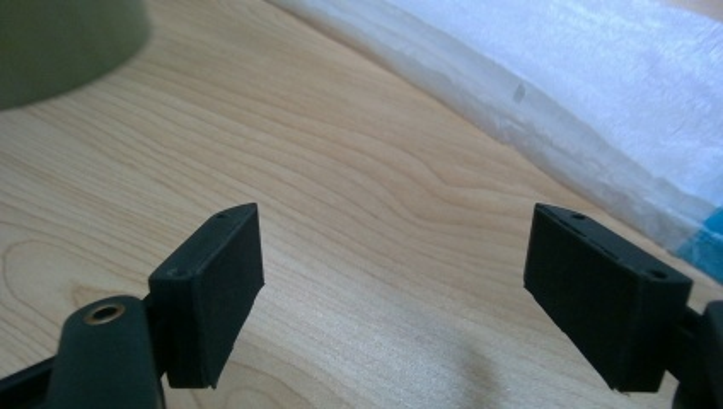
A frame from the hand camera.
<question>please estimate depth for point (263, 29)</question>
<answer>27.9 centimetres</answer>
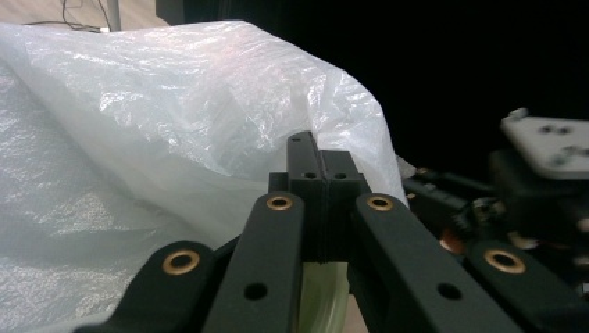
<question>please estimate depth for point (109, 28)</question>
<answer>182.0 centimetres</answer>
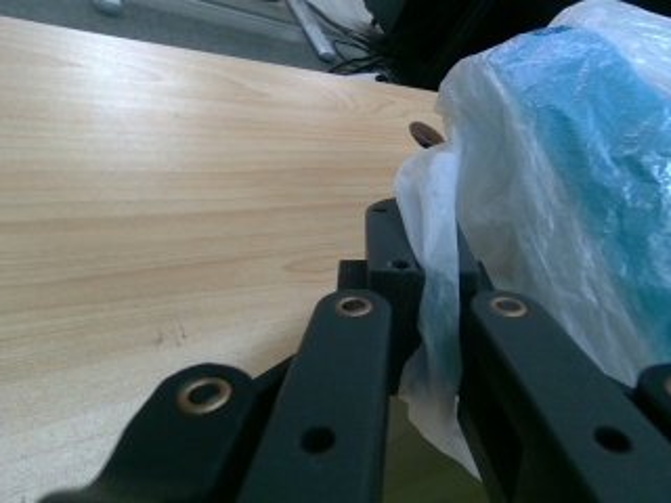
<question>please estimate depth for point (323, 273)</question>
<answer>29.6 centimetres</answer>
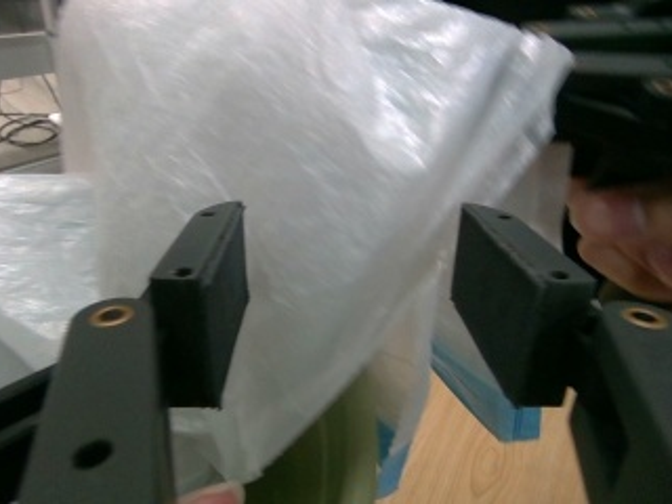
<question>please estimate depth for point (53, 156)</question>
<answer>170.2 centimetres</answer>
